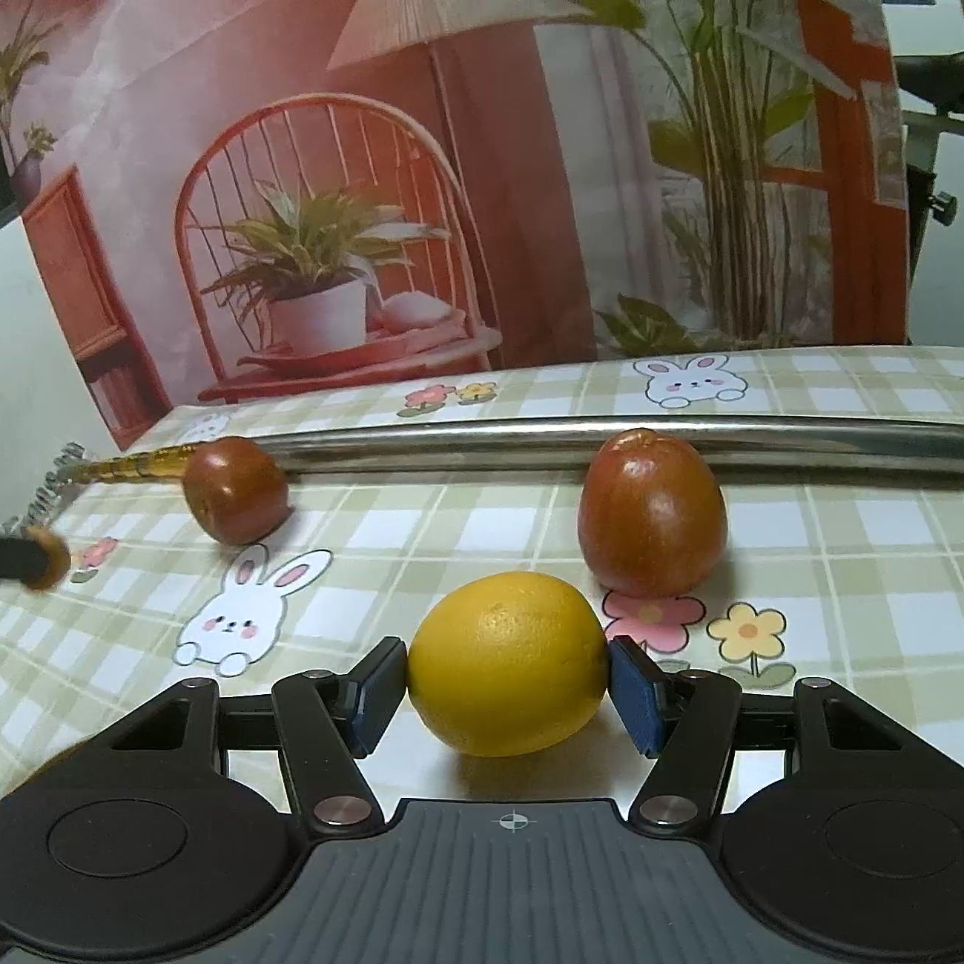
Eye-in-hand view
Side to side, the width of the yellow orange @ (508, 664) is about 2.0 inches.
Between the yellow orange @ (508, 664) and the table @ (804, 544), the lens is nearest to the yellow orange.
